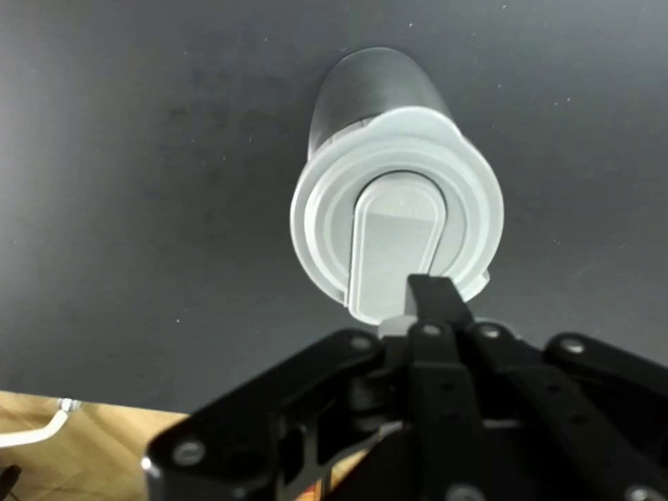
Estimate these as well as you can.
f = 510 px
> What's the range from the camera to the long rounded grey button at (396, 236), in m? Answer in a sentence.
From where the picture was taken, the long rounded grey button at (396, 236) is about 0.216 meters away.
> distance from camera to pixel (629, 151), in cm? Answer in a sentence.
Pixel (629, 151) lies at roughly 43.5 centimeters from the camera.
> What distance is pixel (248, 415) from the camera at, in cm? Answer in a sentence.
The estimated depth of pixel (248, 415) from the camera is 9.5 centimeters.
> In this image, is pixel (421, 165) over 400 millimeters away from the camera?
nope
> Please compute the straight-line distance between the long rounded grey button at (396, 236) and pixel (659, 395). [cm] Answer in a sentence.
A straight line from the long rounded grey button at (396, 236) to pixel (659, 395) would be 12.5 centimeters long.
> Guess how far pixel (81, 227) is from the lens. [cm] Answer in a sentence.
From the viewpoint of this photo, pixel (81, 227) is 48.5 centimeters away.
